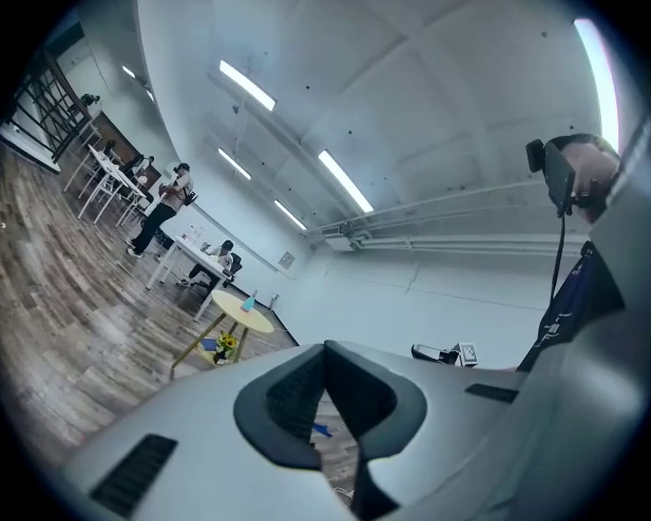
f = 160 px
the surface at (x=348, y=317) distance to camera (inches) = 133.5
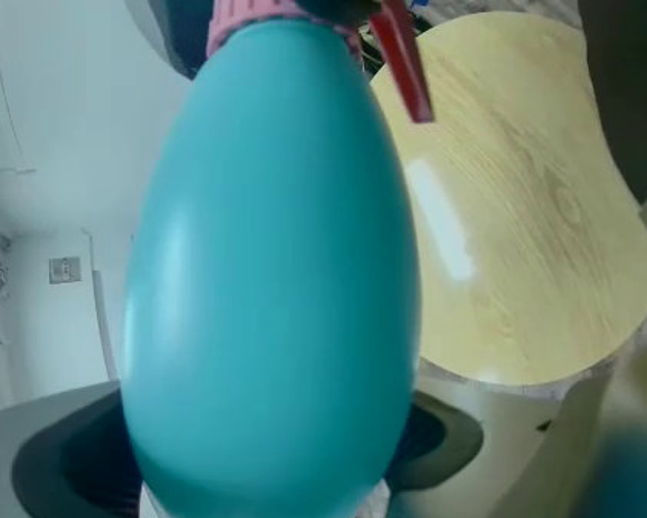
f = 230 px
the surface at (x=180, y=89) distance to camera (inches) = 67.9
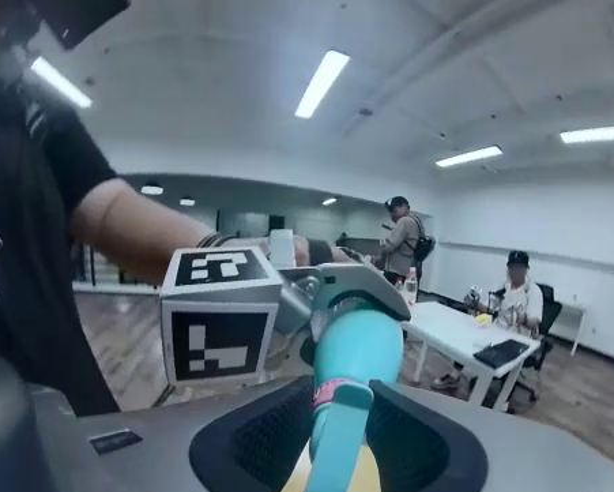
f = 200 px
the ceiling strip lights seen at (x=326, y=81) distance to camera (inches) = 78.7
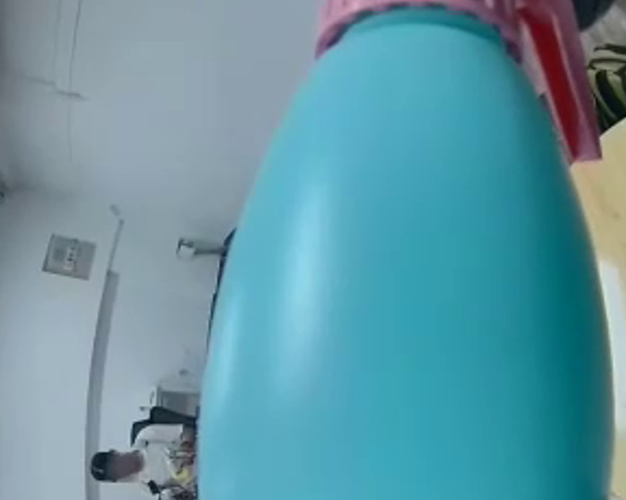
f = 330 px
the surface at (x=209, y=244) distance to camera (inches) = 201.5
